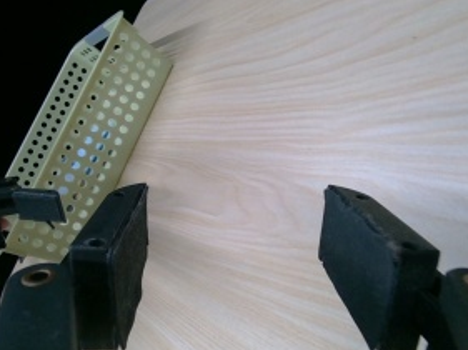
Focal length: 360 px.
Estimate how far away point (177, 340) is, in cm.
23.6
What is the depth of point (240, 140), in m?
0.275
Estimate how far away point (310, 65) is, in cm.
24.9
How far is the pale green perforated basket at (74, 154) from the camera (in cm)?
38.7
